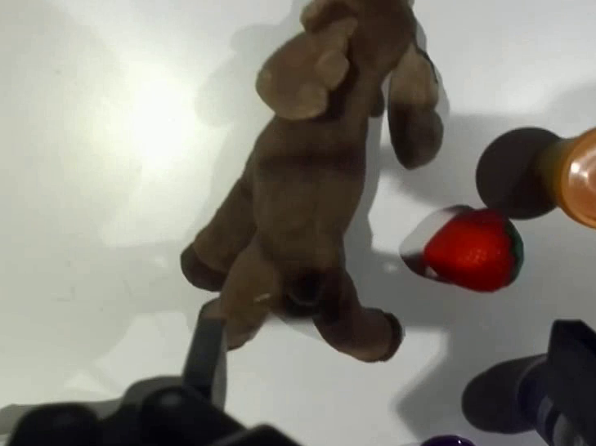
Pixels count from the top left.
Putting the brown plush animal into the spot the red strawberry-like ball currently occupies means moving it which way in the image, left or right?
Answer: right
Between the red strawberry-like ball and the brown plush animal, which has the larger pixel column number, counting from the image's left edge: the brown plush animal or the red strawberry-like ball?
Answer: the red strawberry-like ball
